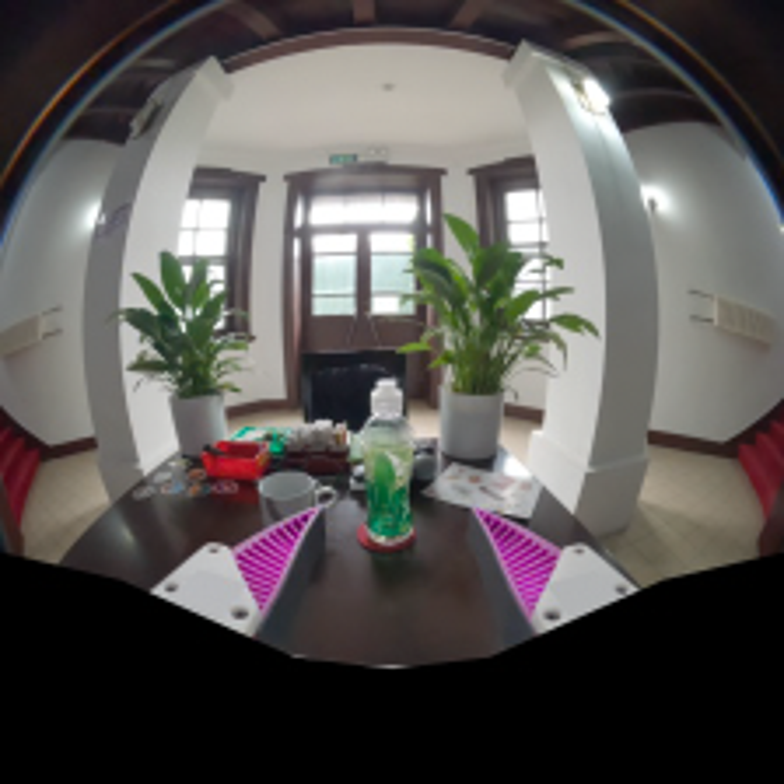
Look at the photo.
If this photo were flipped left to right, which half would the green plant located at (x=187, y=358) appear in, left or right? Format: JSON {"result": "right"}
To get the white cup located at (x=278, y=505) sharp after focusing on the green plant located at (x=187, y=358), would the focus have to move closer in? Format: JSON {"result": "yes"}
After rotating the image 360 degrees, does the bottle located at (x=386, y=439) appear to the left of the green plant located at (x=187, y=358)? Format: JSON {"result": "no"}
